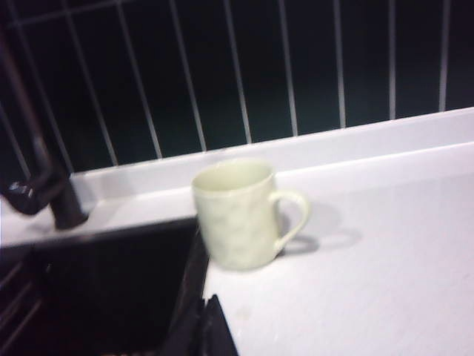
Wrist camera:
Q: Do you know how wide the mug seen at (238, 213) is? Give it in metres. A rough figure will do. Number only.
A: 0.12
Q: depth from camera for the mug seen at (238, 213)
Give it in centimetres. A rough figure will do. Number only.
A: 32
